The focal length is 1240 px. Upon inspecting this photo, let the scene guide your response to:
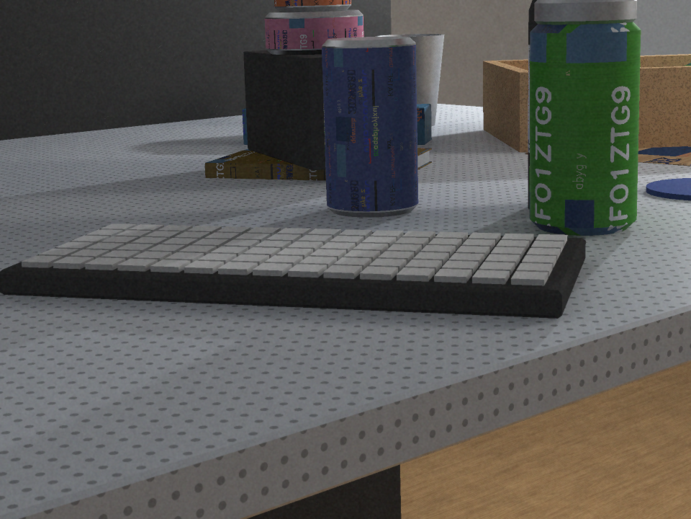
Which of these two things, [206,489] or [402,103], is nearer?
[206,489]

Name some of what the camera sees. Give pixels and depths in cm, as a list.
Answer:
- can (309, 30): 102.8 cm
- jar (584, 116): 76.0 cm

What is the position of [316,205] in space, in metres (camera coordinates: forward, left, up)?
(0.922, 0.022, 0.040)

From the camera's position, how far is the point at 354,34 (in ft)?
3.43

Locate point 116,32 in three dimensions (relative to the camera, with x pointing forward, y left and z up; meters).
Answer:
(1.480, 0.274, 0.272)

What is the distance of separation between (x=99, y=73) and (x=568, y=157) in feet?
2.76

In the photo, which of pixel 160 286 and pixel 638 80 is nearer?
pixel 160 286

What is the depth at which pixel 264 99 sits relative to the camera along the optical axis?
43.03 inches

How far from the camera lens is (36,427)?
461 millimetres

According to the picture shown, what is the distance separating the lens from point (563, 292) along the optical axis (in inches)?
23.36

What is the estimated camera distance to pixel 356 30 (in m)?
1.05

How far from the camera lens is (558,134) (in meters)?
0.77

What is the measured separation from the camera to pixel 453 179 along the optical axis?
1027 mm

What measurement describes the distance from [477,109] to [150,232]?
91.9cm

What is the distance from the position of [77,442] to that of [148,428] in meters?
0.03

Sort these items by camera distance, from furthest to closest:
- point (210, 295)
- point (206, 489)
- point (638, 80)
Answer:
1. point (638, 80)
2. point (210, 295)
3. point (206, 489)

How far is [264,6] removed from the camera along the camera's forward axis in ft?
5.29

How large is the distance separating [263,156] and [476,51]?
451.4 cm
